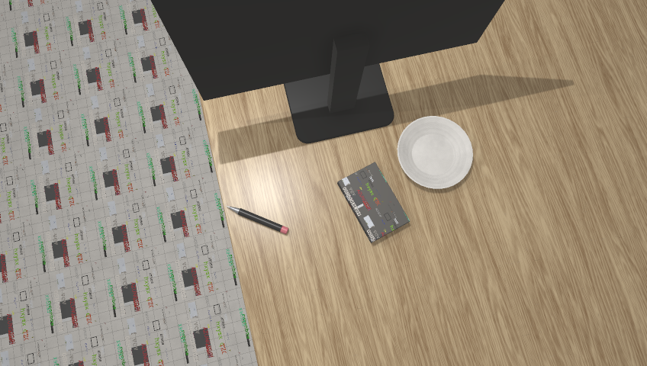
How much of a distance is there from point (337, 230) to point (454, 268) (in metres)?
0.252

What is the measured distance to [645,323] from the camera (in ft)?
3.214

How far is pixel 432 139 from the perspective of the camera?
1053 millimetres

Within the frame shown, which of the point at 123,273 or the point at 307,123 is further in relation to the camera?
the point at 123,273

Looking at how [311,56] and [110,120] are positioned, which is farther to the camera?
[110,120]

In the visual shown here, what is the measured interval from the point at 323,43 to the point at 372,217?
0.368 metres

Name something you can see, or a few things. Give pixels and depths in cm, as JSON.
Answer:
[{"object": "box", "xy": [373, 202], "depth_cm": 99.7}, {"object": "monitor", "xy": [316, 47], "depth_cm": 81.4}, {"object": "plate", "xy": [435, 152], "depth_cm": 104.6}, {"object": "marker", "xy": [259, 219], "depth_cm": 98.9}]

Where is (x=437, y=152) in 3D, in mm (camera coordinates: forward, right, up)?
(1046, 247, 65)

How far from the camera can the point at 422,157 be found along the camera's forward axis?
104.2 centimetres

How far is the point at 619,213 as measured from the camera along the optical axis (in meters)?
1.031

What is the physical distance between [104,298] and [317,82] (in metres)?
1.188

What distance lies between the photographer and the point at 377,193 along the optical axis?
1002mm

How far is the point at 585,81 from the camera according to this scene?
1101mm

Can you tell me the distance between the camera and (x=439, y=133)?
1054mm

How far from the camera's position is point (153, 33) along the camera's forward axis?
1968mm

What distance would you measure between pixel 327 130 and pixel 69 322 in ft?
4.158

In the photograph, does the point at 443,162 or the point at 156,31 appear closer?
the point at 443,162

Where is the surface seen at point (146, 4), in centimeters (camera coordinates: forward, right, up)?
(199.7, -73.0, 73.6)
